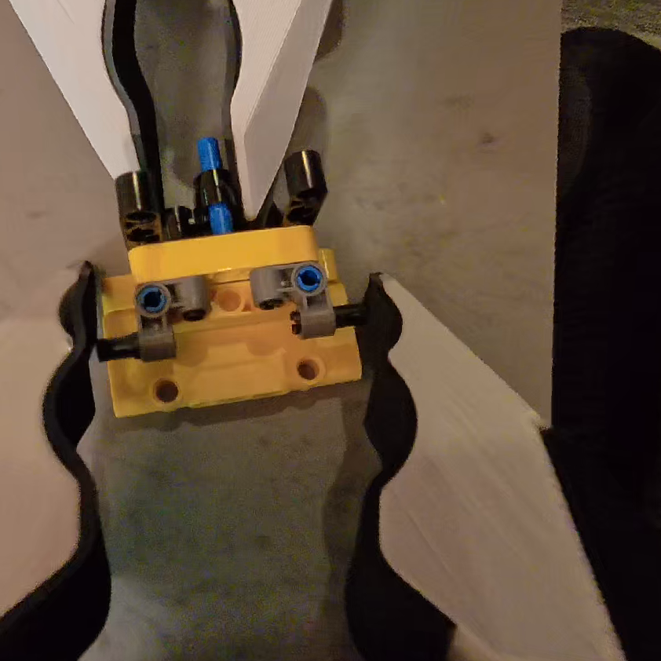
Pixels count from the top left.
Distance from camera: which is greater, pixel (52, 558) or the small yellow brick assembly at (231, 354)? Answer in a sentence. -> Between the small yellow brick assembly at (231, 354) and pixel (52, 558), the one that lies farther from the camera is the small yellow brick assembly at (231, 354).
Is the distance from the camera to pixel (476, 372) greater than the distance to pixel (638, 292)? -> nope
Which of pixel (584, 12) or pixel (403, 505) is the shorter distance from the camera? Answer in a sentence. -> Looking at pixel (584, 12) and pixel (403, 505), what sits nearer the lens is pixel (403, 505).
